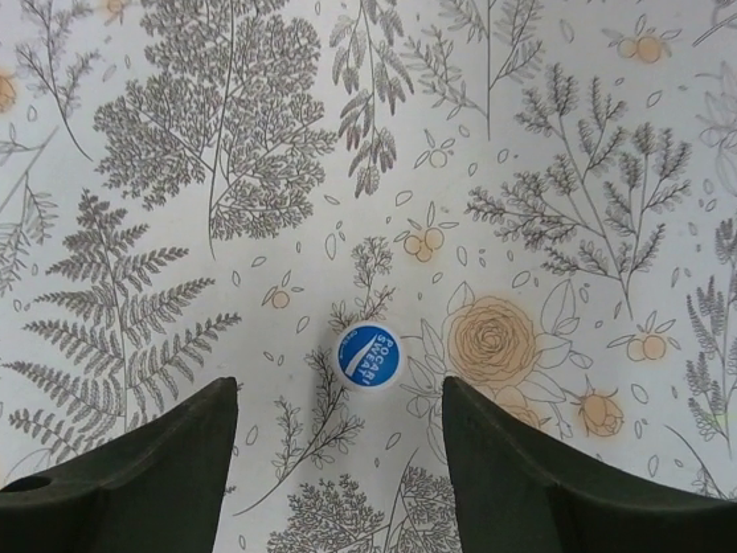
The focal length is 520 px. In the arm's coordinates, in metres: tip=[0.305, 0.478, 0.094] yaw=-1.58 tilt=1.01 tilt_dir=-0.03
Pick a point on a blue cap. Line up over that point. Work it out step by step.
Blue cap: at (367, 353)
Spot straight below the gripper: (334, 392)
Gap right in the picture ≈ 0.013 m
Gap up in the picture ≈ 0.015 m
Picture right, in the arm's axes = (cos(yaw), sin(yaw)) = (cos(-1.58), sin(-1.58)) = (-0.009, -1.000)
Picture up, in the arm's axes = (-sin(yaw), cos(yaw)) = (1.000, -0.009)
Move = gap right × picture right + gap up × picture up = 0.013 × (-0.009, -1.000) + 0.015 × (1.000, -0.009) = (0.015, -0.013) m
Target = tip + move = (0.305, 0.478) + (0.015, -0.013) = (0.320, 0.465) m
Distance to move = √(0.015² + (-0.013)²) = 0.01985 m
Already lined up (within 0.02 m)? 0.01985 < 0.02, so yes
